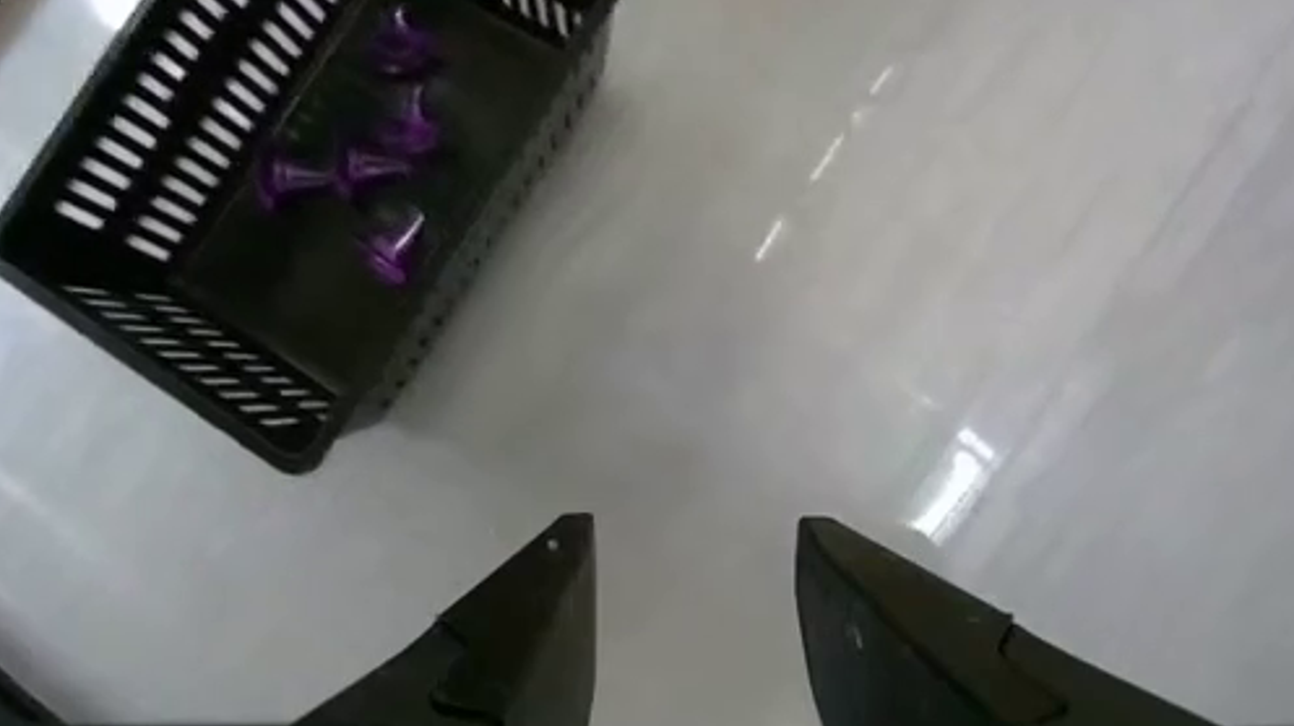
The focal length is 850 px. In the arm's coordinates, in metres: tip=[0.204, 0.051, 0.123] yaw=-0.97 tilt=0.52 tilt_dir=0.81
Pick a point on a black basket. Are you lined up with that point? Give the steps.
Black basket: pixel (316, 178)
Where the gripper would land: (714, 547)
Error right in the image ~ -0.121 m
Error up in the image ~ 0.114 m
Image right, in the arm's axes = (cos(yaw), sin(yaw)) = (cos(-0.97), sin(-0.97)) = (0.565, -0.825)
Image up, in the arm's axes = (-sin(yaw), cos(yaw)) = (0.825, 0.565)
Move = error right * image right + error up * image up = -0.121 * (0.565, -0.825) + 0.114 * (0.825, 0.565) = (0.026, 0.164) m
Goal = tip + move = (0.204, 0.051) + (0.026, 0.164) = (0.230, 0.215) m
Length of the move = sqrt(0.026**2 + 0.164**2) = 0.166 m
Lined up (within 0.02 m)? 0.166 >= 0.02, so no
